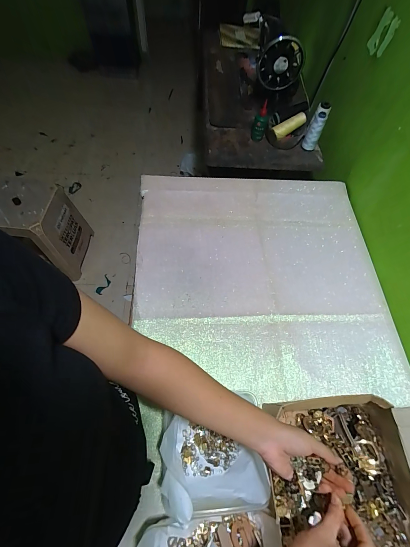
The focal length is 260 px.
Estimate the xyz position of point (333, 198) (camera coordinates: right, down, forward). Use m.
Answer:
(0.379, -0.221, 0.770)

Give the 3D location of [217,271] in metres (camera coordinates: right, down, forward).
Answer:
(0.031, -0.006, 0.643)

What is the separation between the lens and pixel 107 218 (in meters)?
1.703

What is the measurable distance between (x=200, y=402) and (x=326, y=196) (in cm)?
68.6

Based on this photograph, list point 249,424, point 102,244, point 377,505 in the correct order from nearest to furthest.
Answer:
point 249,424 → point 377,505 → point 102,244

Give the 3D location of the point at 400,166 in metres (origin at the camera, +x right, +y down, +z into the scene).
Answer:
(0.462, -0.252, 0.614)

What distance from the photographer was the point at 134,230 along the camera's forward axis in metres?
1.579

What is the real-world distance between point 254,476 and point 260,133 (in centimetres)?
91.9

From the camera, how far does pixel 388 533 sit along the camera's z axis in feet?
1.357

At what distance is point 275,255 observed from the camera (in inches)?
26.83

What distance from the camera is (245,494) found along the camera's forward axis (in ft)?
1.342

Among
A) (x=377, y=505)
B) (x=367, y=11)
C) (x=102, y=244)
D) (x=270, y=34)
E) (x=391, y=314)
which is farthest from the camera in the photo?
(x=102, y=244)

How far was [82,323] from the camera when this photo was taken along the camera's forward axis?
0.810 ft

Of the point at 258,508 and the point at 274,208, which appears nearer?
the point at 258,508

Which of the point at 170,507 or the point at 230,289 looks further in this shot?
the point at 230,289

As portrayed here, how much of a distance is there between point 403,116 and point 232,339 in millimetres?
654

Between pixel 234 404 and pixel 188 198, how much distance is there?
561mm

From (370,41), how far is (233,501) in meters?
1.113

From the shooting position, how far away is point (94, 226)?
65.83 inches

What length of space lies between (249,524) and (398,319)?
500mm

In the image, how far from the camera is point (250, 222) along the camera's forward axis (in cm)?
72.9

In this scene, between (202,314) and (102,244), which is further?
(102,244)

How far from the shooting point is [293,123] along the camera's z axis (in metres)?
0.843
